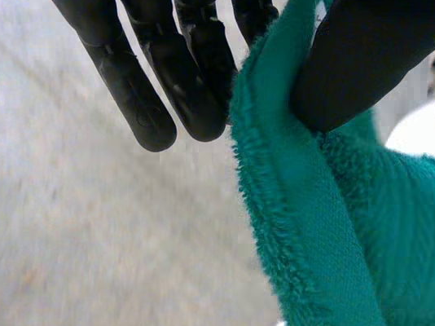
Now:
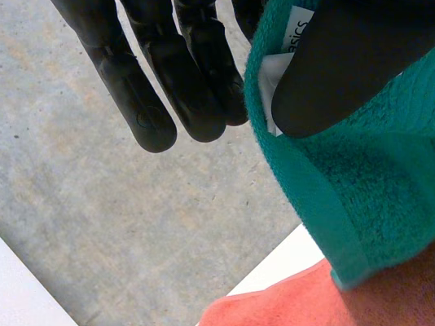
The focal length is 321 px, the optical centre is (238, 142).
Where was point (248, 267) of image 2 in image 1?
out of view
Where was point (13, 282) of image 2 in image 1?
out of view
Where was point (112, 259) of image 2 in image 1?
out of view
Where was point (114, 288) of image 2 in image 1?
out of view
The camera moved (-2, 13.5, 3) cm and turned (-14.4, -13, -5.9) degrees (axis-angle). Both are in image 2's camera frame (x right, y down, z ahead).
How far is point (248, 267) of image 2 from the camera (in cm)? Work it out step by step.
Same point in image 1: out of view, so can't triangulate
Estimated depth ≈ 60.3 cm
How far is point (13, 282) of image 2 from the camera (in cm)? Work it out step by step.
Same point in image 1: out of view, so can't triangulate
Estimated depth ≈ 50.0 cm
